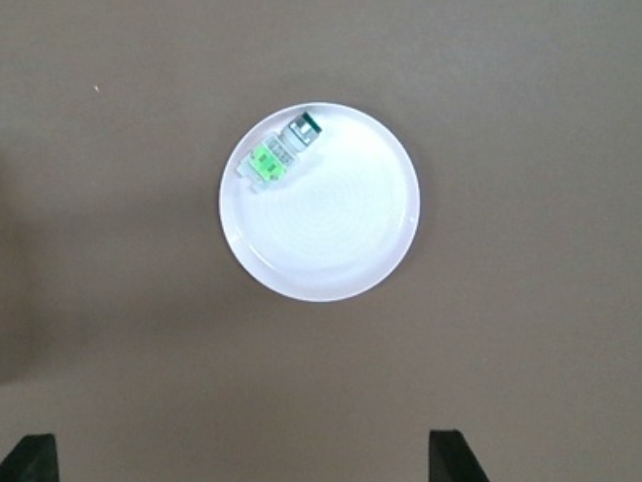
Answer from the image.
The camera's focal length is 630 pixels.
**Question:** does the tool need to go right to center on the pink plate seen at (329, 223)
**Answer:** yes

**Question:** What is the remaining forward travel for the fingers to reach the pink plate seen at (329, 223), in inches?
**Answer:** 17.1

